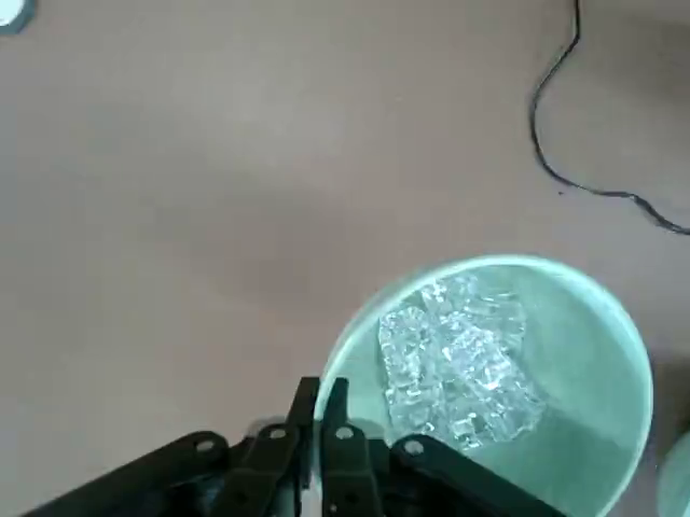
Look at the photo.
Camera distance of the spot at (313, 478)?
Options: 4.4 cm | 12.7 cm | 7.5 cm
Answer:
12.7 cm
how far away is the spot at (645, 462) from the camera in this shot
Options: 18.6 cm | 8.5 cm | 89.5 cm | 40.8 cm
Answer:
40.8 cm
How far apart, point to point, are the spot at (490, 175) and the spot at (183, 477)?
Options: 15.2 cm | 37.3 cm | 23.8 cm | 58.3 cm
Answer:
37.3 cm
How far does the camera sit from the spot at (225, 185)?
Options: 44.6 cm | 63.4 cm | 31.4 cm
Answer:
44.6 cm
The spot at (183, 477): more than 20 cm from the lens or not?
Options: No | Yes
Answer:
No
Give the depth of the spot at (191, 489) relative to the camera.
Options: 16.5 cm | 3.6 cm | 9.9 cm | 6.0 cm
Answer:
9.9 cm
